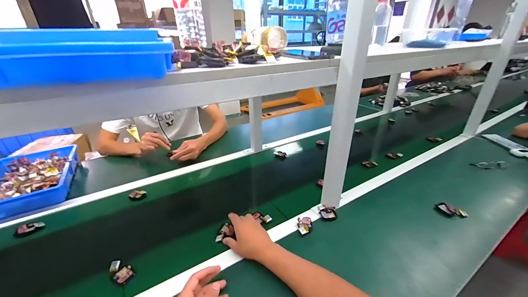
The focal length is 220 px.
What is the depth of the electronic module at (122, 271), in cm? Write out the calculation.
Edge pixels: (112, 261), (128, 281)
Real span ≈ 5.7 cm
Apparent span = sqrt((128 - 112)^2 + (281 - 261)^2) = 26 px
Distance from the camera = focal length * real span / apparent span = 220 * 5.7 / 26 = 48.2 cm
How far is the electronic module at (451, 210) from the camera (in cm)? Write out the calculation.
Edge pixels: (435, 204), (467, 217)
Real span ≈ 9.9 cm
Apparent span = sqrt((467 - 435)^2 + (217 - 204)^2) = 35 px
Distance from the camera = focal length * real span / apparent span = 220 * 9.9 / 35 = 62.2 cm
